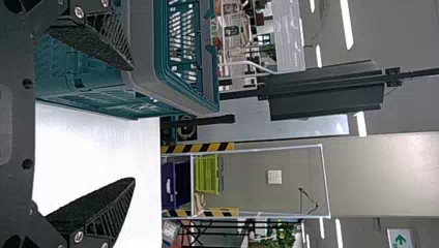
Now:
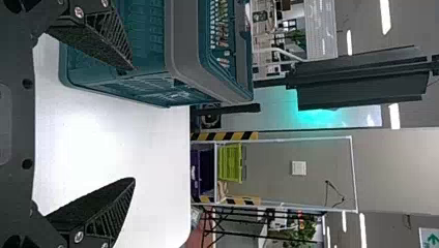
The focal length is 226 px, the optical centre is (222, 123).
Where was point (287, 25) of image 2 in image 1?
[261, 39]
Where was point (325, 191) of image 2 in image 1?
[299, 199]
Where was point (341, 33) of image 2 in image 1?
[310, 48]
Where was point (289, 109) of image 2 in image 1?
[263, 119]
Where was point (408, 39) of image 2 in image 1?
[368, 54]
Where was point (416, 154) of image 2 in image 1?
[380, 159]
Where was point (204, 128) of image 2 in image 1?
[180, 140]
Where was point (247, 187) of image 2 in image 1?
[225, 198]
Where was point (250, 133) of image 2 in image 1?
[226, 144]
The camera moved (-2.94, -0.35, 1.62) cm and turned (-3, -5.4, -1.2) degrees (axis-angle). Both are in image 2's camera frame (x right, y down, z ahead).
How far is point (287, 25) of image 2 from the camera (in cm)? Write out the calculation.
Match in image 1: (261, 39)
Lens distortion: small
With the camera's turn undone = (261, 39) rotated by (3, 5.4, 1.2) degrees = (286, 24)
Shift in x = 286 - 287 = -1 px, too small to triangulate
Depth ≈ 748.2 cm
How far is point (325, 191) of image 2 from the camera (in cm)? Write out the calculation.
Match in image 1: (299, 199)
Lens distortion: small
With the camera's turn undone = (299, 199) rotated by (3, 5.4, 1.2) degrees = (321, 190)
Shift in x = 321 - 325 = -4 px, too small to triangulate
Depth ≈ 200.7 cm
